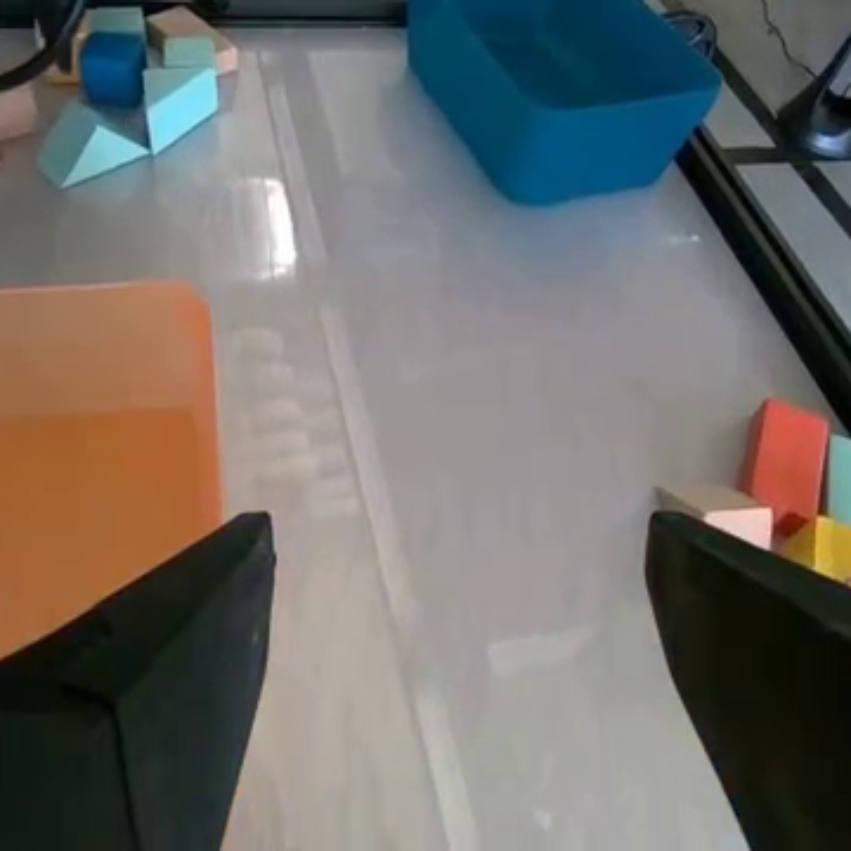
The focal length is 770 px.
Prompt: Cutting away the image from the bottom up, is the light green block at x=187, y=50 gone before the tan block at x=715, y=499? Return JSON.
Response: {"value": "no"}

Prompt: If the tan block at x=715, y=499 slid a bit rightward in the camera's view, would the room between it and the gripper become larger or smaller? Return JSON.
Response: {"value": "larger"}

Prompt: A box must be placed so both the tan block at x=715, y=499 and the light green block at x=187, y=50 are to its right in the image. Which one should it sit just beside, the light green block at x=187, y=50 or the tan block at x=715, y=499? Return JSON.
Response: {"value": "the light green block"}

